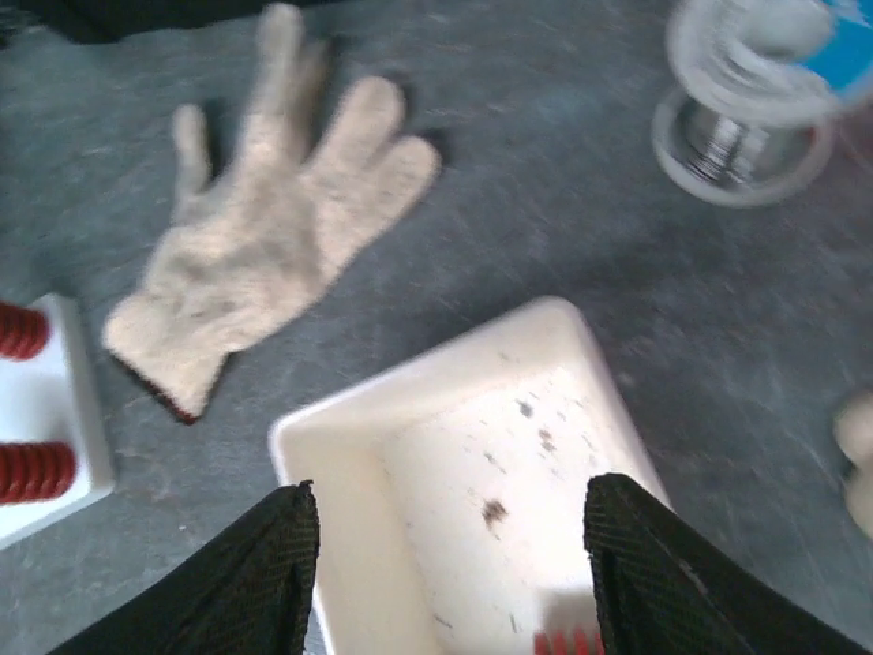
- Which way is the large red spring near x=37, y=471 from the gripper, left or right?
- left
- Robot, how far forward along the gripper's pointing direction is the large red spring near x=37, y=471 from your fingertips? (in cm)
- 13 cm
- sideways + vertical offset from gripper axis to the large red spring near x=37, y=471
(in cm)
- 19 cm left, then 10 cm down
